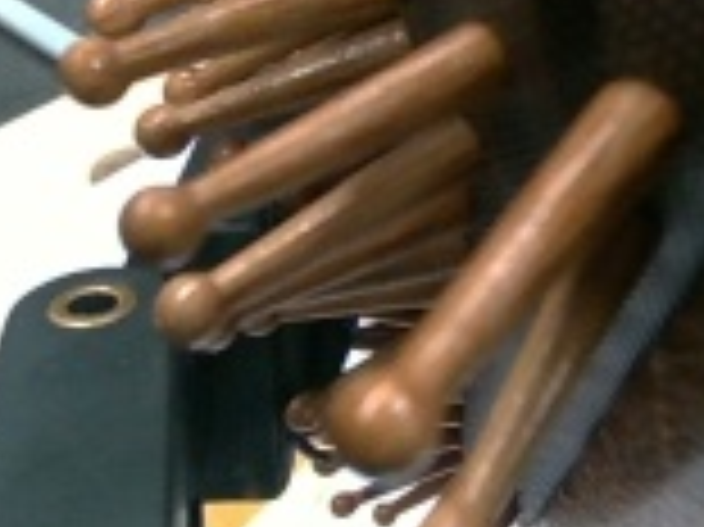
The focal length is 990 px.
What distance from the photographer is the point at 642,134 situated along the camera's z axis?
59mm

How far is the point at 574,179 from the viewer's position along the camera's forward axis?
59mm

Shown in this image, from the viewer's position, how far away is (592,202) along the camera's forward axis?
0.059m

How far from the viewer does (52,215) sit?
492 mm

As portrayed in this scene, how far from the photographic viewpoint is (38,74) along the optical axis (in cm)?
166.7

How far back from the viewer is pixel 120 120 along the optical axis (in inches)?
22.64

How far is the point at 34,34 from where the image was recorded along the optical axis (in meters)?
1.724

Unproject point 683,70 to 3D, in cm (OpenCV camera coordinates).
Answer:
(2.0, -1.1, 5.6)

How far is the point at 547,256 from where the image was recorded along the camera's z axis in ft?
0.195

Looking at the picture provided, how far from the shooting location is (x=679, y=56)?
56 millimetres
